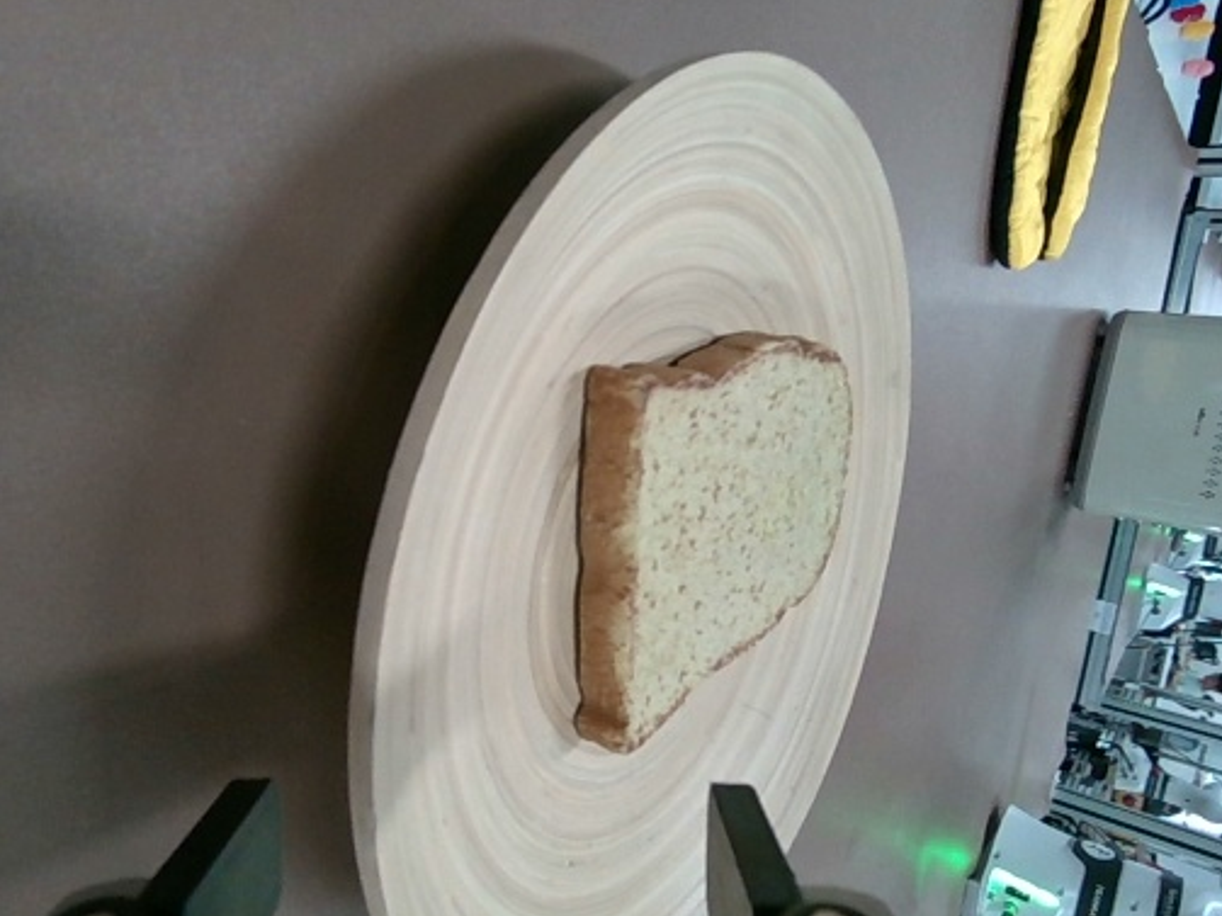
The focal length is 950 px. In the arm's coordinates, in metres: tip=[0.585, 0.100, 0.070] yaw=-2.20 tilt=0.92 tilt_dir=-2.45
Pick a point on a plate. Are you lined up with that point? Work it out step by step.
Plate: at (717, 202)
Going straight down, the gripper lands at: (368, 793)
Offset right in the image: about 0.153 m
Offset up in the image: about 0.110 m
Image right, in the arm's axes = (cos(yaw), sin(yaw)) = (cos(-2.20), sin(-2.20)) = (-0.589, -0.808)
Image up, in the arm's axes = (-sin(yaw), cos(yaw)) = (0.808, -0.589)
Move = offset right * image right + offset up * image up = 0.153 * (-0.589, -0.808) + 0.110 * (0.808, -0.589) = (-0.001, -0.188) m
Goal = tip + move = (0.585, 0.100) + (-0.001, -0.188) = (0.584, -0.088) m
Length of the move = sqrt((-0.001)^2 + (-0.188)^2) = 0.188 m
Lined up (within 0.02 m)? 0.188 >= 0.02, so no
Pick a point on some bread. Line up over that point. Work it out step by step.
Bread: at (717, 450)
Going straight down, the gripper lands at: (368, 793)
Offset right in the image: about 0.151 m
Offset up in the image: about 0.037 m
Image right, in the arm's axes = (cos(yaw), sin(yaw)) = (cos(-2.20), sin(-2.20)) = (-0.589, -0.808)
Image up, in the arm's axes = (-sin(yaw), cos(yaw)) = (0.808, -0.589)
Move = offset right * image right + offset up * image up = 0.151 * (-0.589, -0.808) + 0.037 * (0.808, -0.589) = (-0.059, -0.144) m
Goal = tip + move = (0.585, 0.100) + (-0.059, -0.144) = (0.526, -0.044) m
Length of the move = sqrt((-0.059)^2 + (-0.144)^2) = 0.156 m
Lined up to begin with (within 0.02 m)? 0.156 >= 0.02, so no
